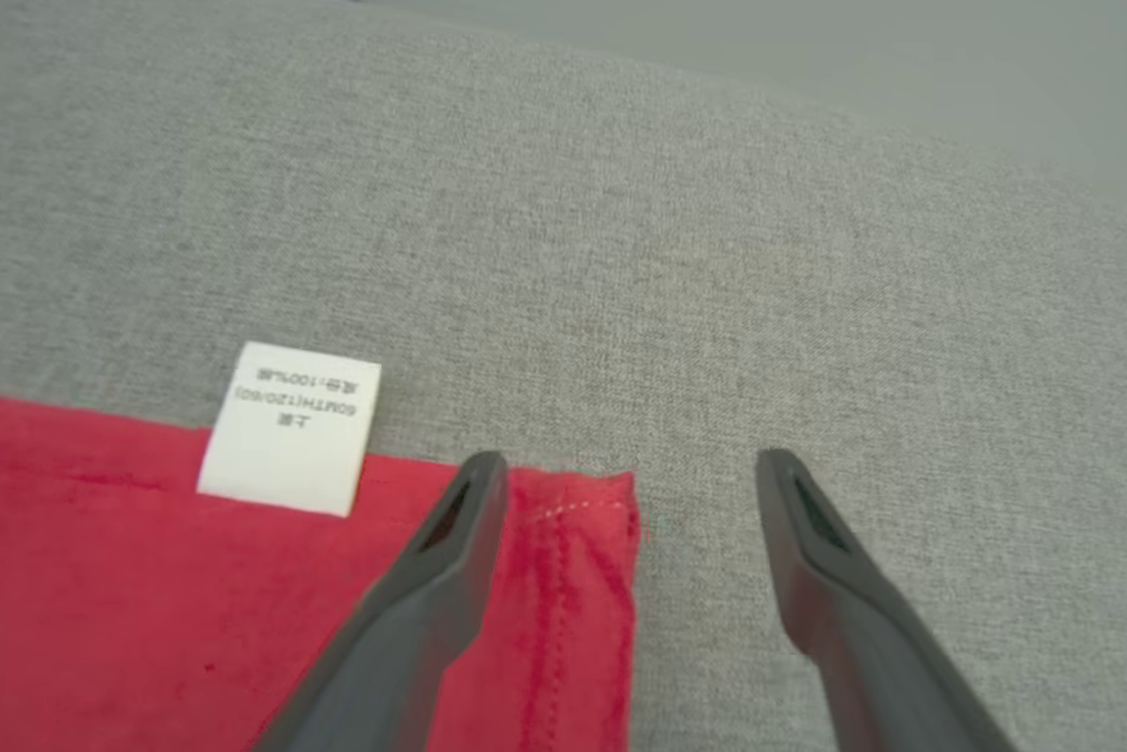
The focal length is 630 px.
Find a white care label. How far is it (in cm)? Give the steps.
Location: (289, 425)
Edges: (275, 504), (304, 350)
Apparent span = √((304 - 275)² + (504 - 350)²) = 157 px
True span ≈ 3.1 cm
Distance = focal length · true span / apparent span = 630 · 3.1 / 157 = 12.4 cm
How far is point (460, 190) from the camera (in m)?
0.173
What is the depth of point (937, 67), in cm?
48.4
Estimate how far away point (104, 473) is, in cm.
11.3
